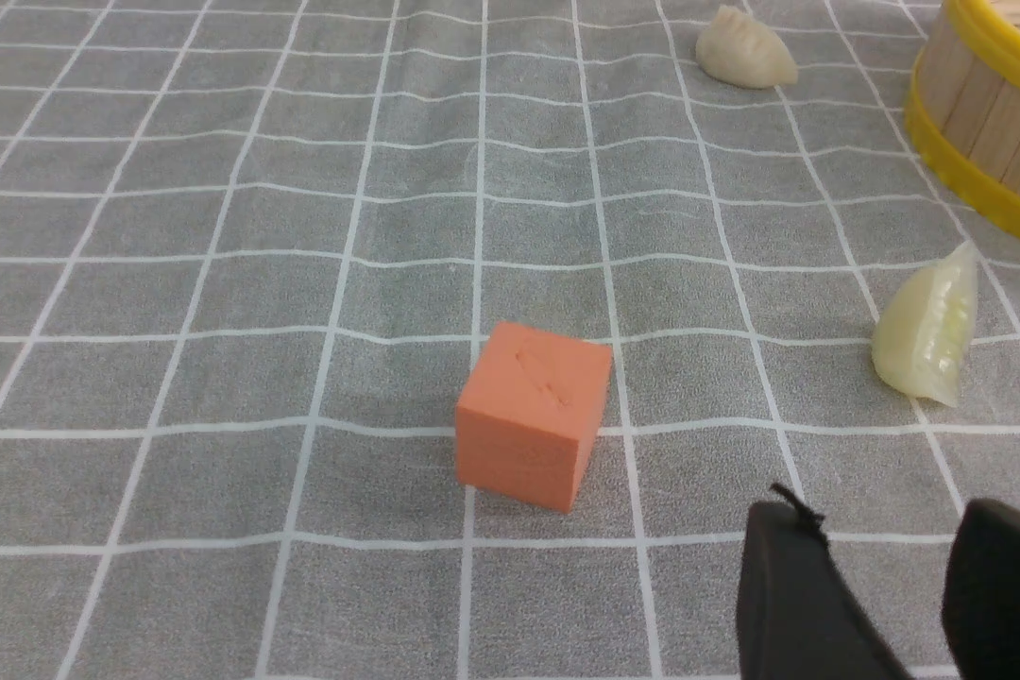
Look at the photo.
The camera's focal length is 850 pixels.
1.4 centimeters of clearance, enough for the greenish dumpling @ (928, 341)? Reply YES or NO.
NO
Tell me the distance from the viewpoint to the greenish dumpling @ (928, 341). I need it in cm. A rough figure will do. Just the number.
27
